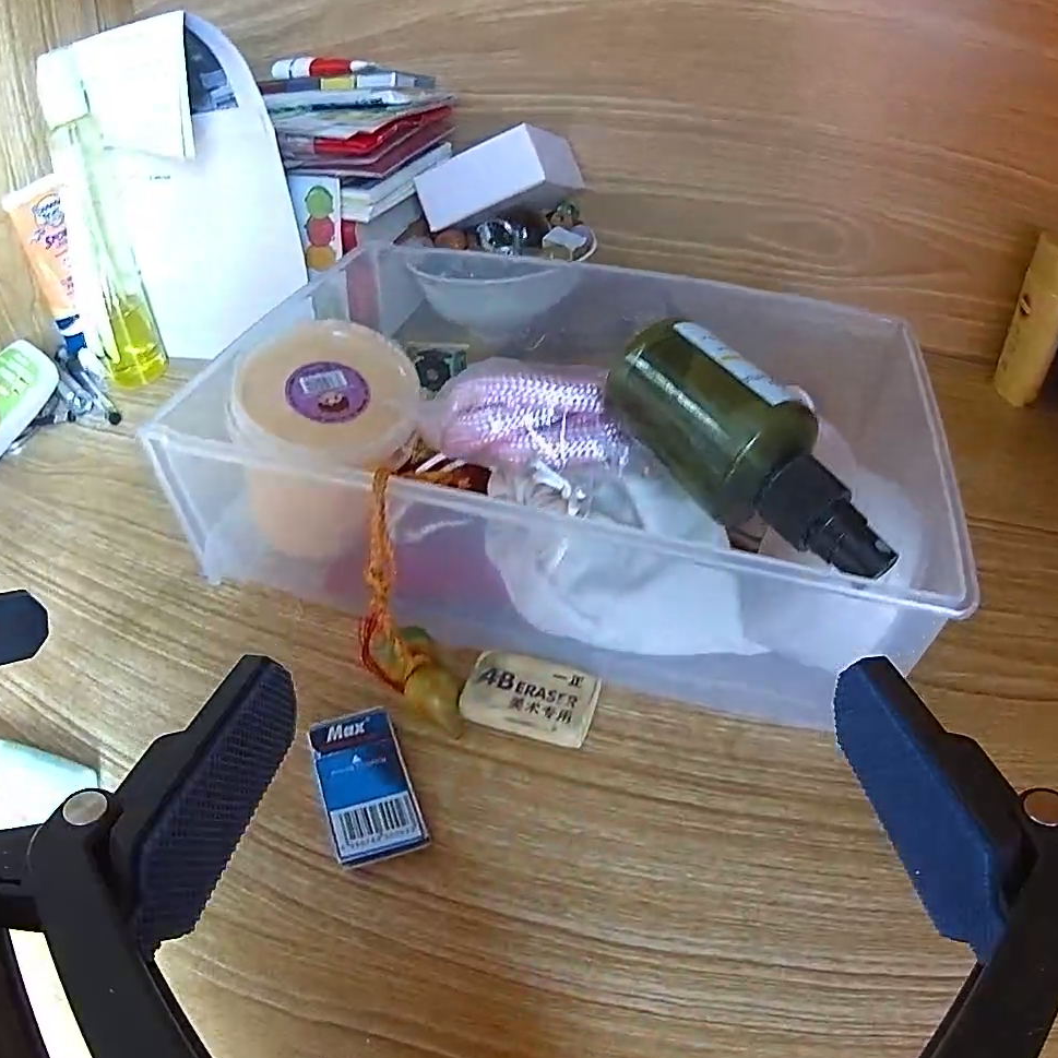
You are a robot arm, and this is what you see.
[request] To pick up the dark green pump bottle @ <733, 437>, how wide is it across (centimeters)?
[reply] 3.9cm
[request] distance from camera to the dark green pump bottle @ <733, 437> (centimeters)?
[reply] 16.9cm
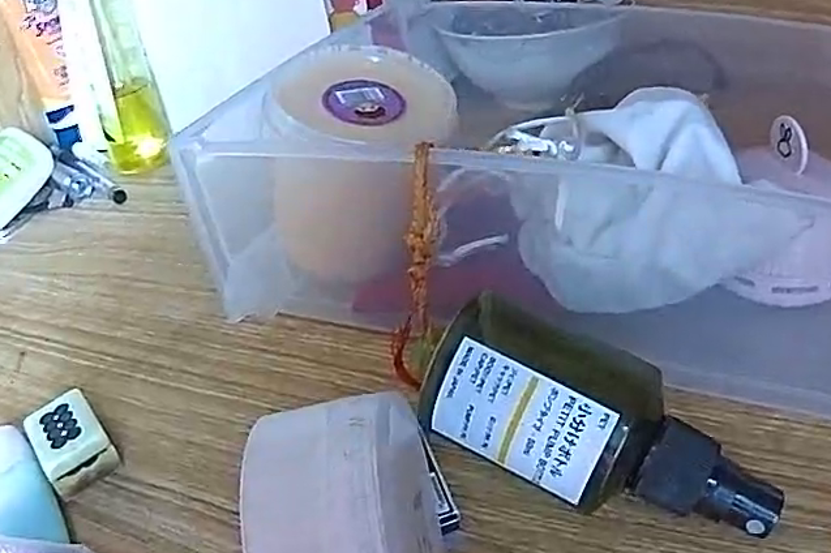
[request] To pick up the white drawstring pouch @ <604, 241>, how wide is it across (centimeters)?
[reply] 6.4cm
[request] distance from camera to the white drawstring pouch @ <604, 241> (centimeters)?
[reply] 21.4cm
